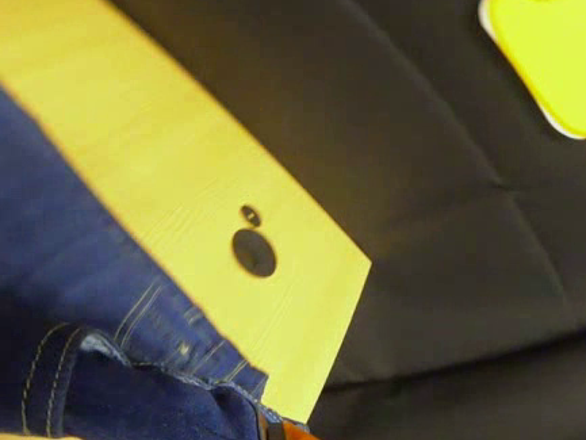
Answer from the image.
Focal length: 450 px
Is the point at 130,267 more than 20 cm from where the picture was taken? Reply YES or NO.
YES
